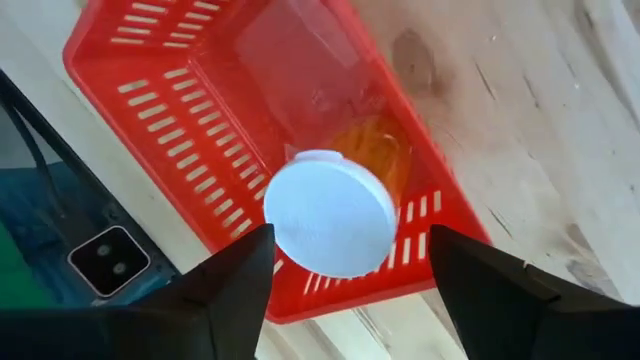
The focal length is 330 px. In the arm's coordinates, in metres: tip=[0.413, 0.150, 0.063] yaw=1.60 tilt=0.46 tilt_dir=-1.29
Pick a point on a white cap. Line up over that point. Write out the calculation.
White cap: pixel (330, 211)
Where the gripper would land: (356, 236)
Gap right in the picture ≈ -0.008 m
Gap up in the picture ≈ 0.009 m
Picture right, in the arm's axes = (cos(yaw), sin(yaw)) = (cos(1.60), sin(1.60)) = (-0.029, 1.000)
Picture up, in the arm's axes = (-sin(yaw), cos(yaw)) = (-1.000, -0.029)
Move = gap right * picture right + gap up * picture up = -0.008 * (-0.029, 1.000) + 0.009 * (-1.000, -0.029) = (-0.009, -0.008) m
Target = tip + move = (0.413, 0.150) + (-0.009, -0.008) = (0.404, 0.142) m
Distance to move = sqrt((-0.009)^2 + (-0.008)^2) = 0.012 m
Lined up before the move (within 0.02 m)? 0.012 < 0.02, so yes
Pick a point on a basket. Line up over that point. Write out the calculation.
Basket: pixel (221, 81)
Where the gripper would land: (356, 236)
Gap right in the picture ≈ -0.100 m
Gap up in the picture ≈ 0.034 m
Picture right, in the arm's axes = (cos(yaw), sin(yaw)) = (cos(1.60), sin(1.60)) = (-0.029, 1.000)
Picture up, in the arm's axes = (-sin(yaw), cos(yaw)) = (-1.000, -0.029)
Move = gap right * picture right + gap up * picture up = -0.100 * (-0.029, 1.000) + 0.034 * (-1.000, -0.029) = (-0.031, -0.101) m
Target = tip + move = (0.413, 0.150) + (-0.031, -0.101) = (0.382, 0.049) m
Distance to move = sqrt((-0.031)^2 + (-0.101)^2) = 0.106 m
Lined up before the move (within 0.02 m)? 0.106 >= 0.02, so no
